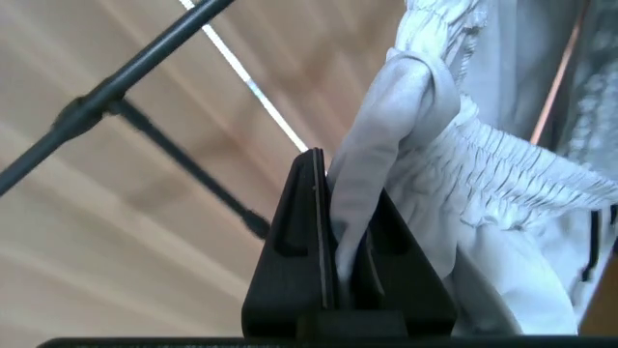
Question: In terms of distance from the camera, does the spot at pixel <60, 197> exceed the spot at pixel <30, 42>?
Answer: Yes.

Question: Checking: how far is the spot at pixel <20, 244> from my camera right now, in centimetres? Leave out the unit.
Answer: 65.2

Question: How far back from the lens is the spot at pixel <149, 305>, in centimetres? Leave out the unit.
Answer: 84.9

